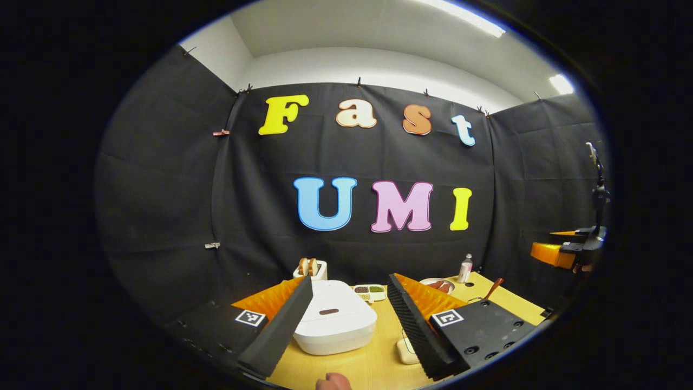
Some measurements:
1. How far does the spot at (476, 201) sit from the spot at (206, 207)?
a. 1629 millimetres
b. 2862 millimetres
a. 1629 millimetres
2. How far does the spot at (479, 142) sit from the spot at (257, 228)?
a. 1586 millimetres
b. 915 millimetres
a. 1586 millimetres
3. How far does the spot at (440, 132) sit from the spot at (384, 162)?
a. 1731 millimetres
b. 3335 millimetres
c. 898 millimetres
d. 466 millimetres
d. 466 millimetres
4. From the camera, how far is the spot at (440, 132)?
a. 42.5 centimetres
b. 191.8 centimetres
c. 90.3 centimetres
c. 90.3 centimetres
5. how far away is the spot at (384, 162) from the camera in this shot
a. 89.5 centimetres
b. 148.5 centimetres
a. 89.5 centimetres
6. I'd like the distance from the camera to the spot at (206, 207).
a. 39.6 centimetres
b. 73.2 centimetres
b. 73.2 centimetres
